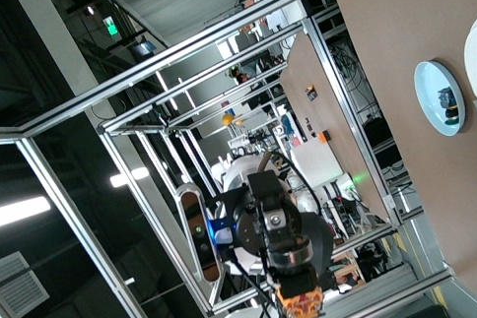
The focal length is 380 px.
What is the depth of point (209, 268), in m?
0.437
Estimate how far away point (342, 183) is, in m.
2.792
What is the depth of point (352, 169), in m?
2.549
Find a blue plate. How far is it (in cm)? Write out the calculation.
Location: (439, 94)
Edges: (423, 62), (457, 132)
Apparent span = √((457 − 423)² + (132 − 62)²) = 78 px
Physical span ≈ 17.9 cm
Distance = focal length × physical span / apparent span = 380 × 17.9 / 78 = 87.2 cm
